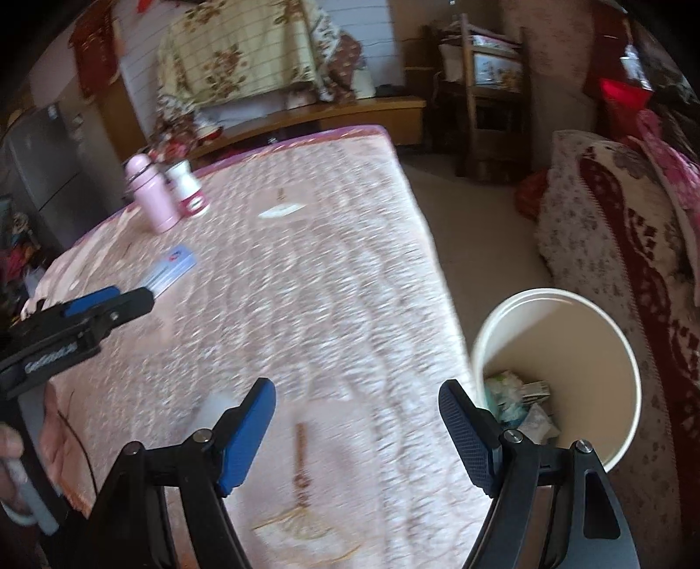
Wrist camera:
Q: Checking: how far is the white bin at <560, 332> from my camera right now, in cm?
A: 33.3
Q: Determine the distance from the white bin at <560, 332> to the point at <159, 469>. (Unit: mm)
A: 475
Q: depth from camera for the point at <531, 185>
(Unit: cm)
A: 89.8
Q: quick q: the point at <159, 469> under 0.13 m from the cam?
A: yes
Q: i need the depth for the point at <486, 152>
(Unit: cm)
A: 101.3
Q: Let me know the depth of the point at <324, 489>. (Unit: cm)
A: 14.4
